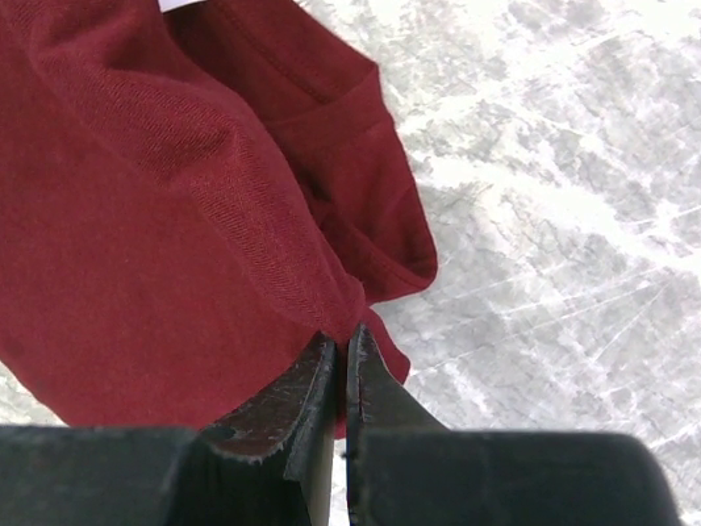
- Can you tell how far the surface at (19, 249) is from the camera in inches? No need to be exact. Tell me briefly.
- Somewhere near 9 inches.
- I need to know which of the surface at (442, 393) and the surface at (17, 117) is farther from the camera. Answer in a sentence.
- The surface at (442, 393) sits farther back.
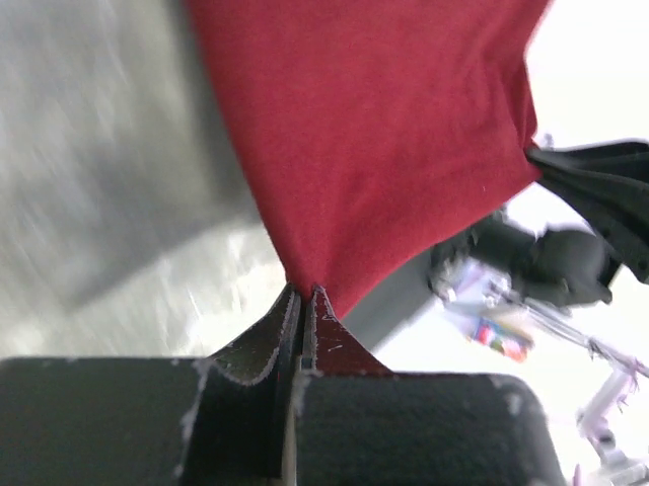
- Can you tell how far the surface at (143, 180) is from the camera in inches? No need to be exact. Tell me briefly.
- Somewhere near 6 inches.
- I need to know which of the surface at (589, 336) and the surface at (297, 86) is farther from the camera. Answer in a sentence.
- The surface at (589, 336) sits farther back.
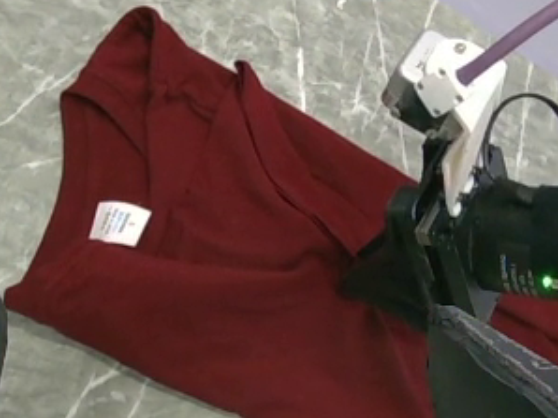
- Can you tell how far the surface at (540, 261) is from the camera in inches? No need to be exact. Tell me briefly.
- Somewhere near 14 inches.
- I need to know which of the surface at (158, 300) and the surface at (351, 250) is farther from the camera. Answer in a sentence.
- The surface at (351, 250) sits farther back.
